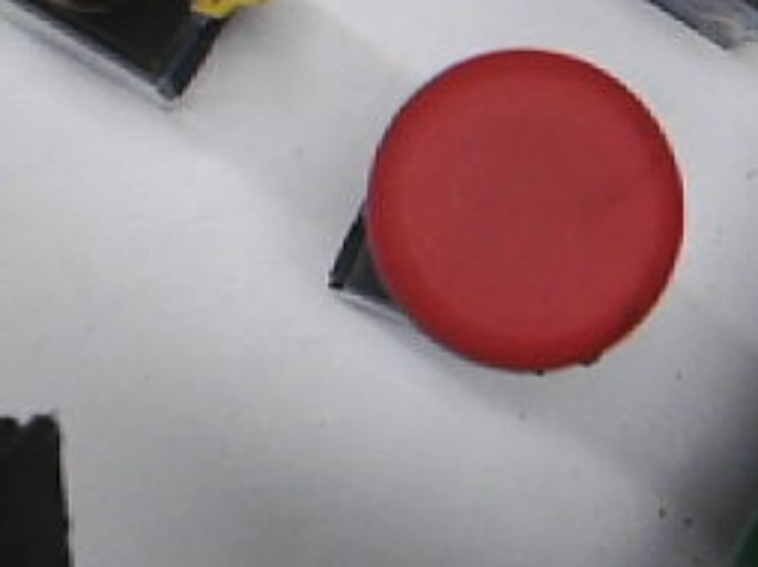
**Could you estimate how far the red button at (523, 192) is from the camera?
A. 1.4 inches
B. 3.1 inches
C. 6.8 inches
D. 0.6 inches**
C

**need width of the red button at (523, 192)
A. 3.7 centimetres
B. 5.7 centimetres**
A

